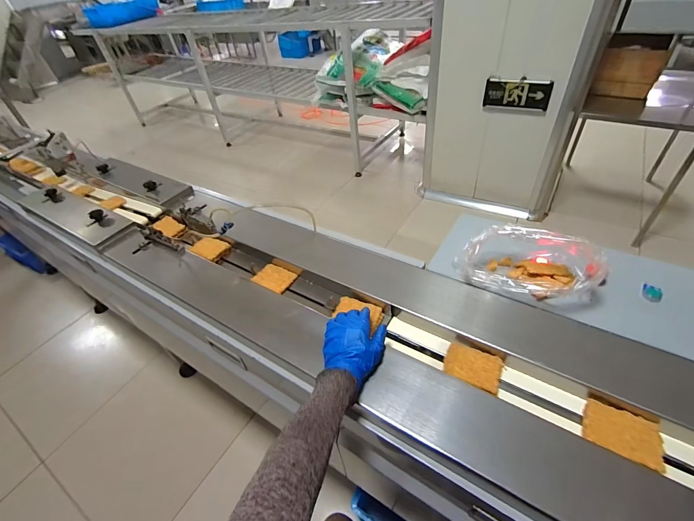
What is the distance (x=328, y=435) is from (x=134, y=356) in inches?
60.42

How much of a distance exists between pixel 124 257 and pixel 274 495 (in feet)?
2.60

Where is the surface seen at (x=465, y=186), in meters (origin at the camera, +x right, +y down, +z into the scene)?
(0.781, -0.487, 2.207)

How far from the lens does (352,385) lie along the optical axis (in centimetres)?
50.6

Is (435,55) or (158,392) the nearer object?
(158,392)

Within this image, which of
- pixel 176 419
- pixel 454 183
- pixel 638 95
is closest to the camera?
pixel 176 419

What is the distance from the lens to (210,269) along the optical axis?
0.86 m

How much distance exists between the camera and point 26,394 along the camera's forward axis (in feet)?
5.02

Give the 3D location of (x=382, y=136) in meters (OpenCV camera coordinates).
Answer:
(0.292, -1.024, 2.778)

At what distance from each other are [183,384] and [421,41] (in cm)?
221.8

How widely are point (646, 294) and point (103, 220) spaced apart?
4.439 ft

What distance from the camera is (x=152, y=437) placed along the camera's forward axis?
128.4 centimetres

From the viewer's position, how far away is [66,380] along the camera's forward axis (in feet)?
5.14

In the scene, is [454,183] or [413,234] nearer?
[413,234]

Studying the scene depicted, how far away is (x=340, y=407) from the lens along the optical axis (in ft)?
1.53

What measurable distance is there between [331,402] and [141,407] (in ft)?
4.35

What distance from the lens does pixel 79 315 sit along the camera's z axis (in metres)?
1.89

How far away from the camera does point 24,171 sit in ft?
4.59

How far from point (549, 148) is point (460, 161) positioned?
1.586ft

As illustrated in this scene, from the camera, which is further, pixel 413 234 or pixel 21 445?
pixel 413 234

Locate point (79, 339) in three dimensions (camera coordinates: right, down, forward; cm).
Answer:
(-135.8, 40.0, 170.7)

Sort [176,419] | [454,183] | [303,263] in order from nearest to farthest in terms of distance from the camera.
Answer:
[303,263]
[176,419]
[454,183]

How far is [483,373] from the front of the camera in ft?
1.86
